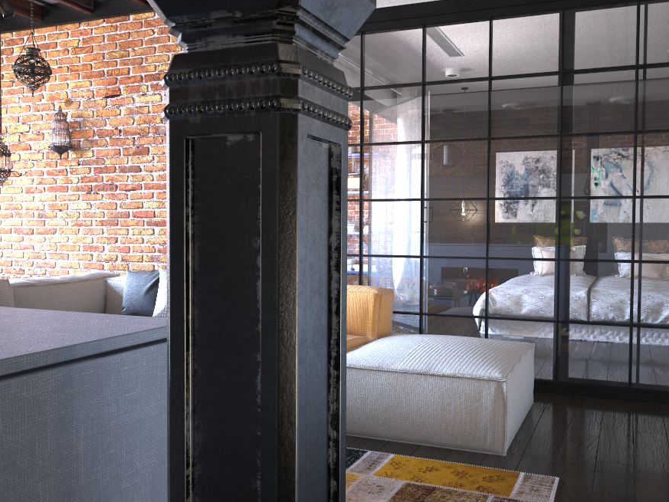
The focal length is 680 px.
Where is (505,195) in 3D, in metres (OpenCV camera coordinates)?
(1.06, -0.35, 4.22)

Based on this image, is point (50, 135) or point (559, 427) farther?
point (50, 135)

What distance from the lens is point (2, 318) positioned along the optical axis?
107 cm

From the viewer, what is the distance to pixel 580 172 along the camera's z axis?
4044 mm

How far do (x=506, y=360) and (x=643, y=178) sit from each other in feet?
4.86

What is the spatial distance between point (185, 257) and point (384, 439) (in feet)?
8.80

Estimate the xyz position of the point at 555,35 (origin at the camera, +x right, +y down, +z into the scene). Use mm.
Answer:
(1327, -1295, 4083)

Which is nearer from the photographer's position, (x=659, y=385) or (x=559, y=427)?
(x=559, y=427)

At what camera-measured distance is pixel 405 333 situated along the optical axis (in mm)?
4502

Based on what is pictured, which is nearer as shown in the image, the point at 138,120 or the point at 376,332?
the point at 376,332

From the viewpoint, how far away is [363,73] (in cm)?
457

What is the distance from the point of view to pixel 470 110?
4.30m

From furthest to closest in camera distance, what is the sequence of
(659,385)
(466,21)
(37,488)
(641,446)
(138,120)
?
1. (138,120)
2. (466,21)
3. (659,385)
4. (641,446)
5. (37,488)

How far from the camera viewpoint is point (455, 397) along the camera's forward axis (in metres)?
3.02

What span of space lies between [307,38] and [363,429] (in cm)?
275

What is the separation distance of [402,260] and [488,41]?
1.48m

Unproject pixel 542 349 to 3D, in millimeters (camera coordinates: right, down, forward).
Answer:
(1280, 607, 4152)

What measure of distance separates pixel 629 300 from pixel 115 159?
3.73m

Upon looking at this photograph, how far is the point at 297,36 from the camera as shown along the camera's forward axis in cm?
66

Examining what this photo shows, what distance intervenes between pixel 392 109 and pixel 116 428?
151 inches

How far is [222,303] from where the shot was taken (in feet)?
2.22

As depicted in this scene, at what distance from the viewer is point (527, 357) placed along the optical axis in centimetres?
359

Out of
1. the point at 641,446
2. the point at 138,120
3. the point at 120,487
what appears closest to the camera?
the point at 120,487
